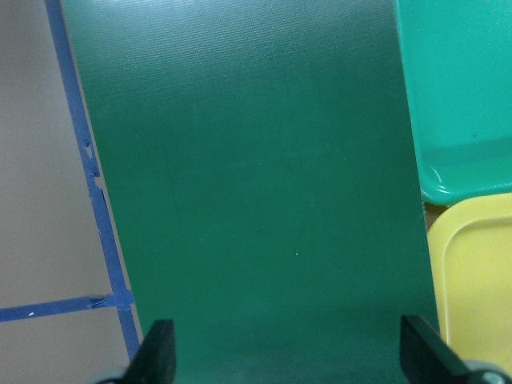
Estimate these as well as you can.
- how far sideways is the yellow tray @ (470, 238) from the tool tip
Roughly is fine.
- 5 in right, approximately.
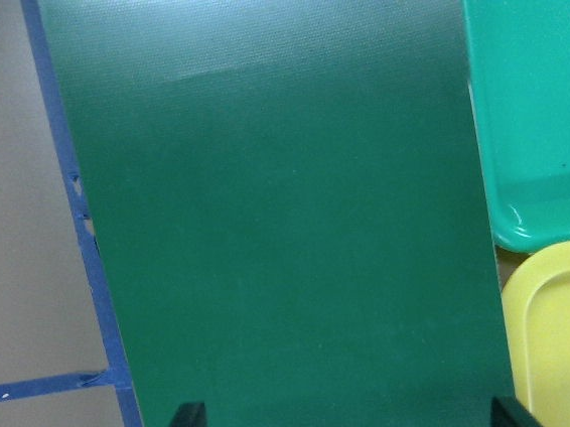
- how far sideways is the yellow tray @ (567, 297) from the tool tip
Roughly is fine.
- 5 in right, approximately.
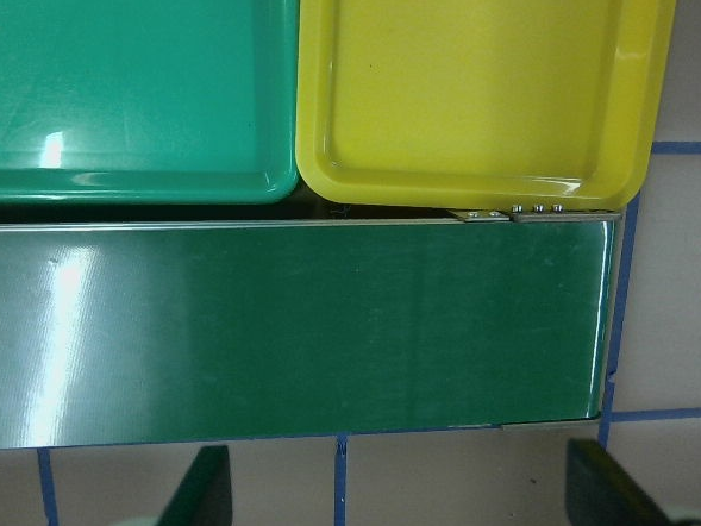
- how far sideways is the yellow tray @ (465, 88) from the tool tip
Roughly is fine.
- 3 in right, approximately.
